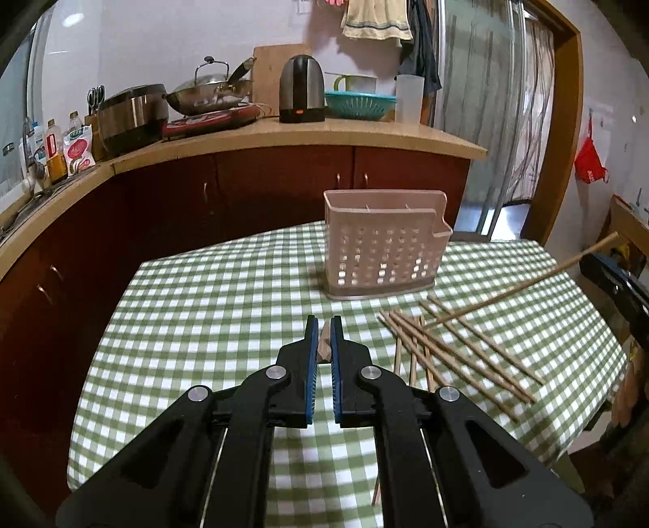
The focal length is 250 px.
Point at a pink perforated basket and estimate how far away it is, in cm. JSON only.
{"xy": [386, 239], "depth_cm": 31.0}
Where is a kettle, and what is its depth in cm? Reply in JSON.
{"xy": [300, 81], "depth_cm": 57.6}
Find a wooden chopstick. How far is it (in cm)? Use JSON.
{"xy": [433, 299], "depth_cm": 36.2}
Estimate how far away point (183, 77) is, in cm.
78.1
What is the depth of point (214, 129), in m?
0.61
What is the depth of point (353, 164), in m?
0.61
